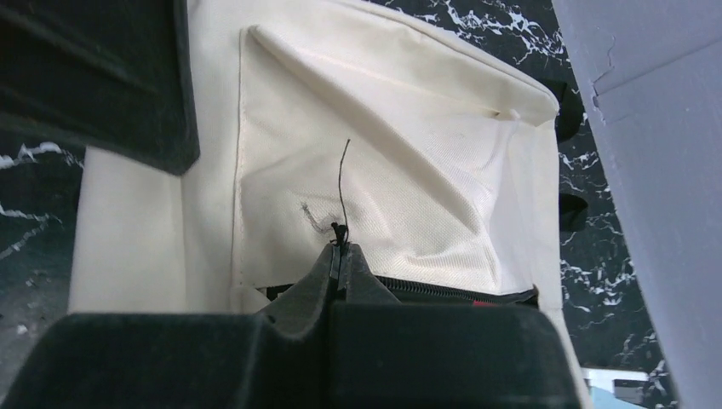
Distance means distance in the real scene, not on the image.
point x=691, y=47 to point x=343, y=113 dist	47 cm
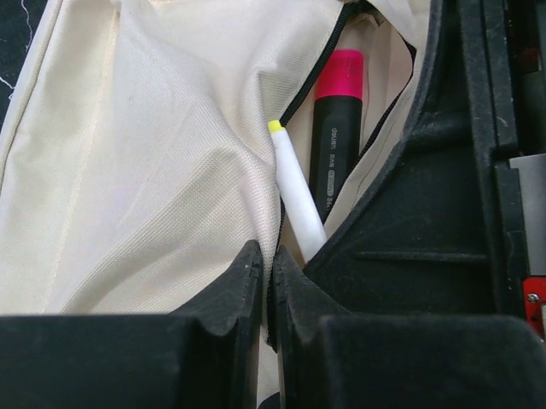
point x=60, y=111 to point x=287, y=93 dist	13 cm
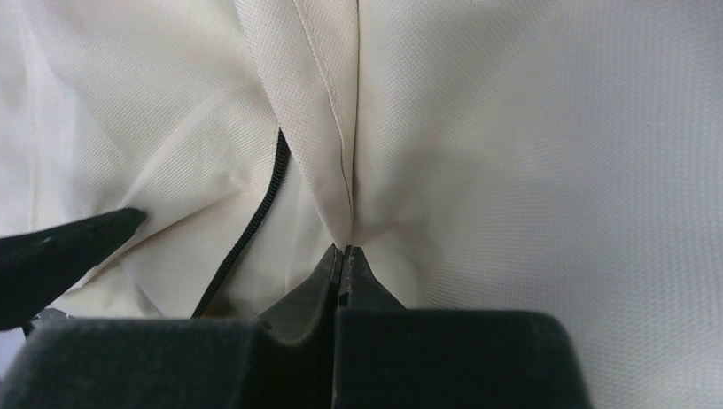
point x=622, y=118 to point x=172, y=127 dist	16 cm
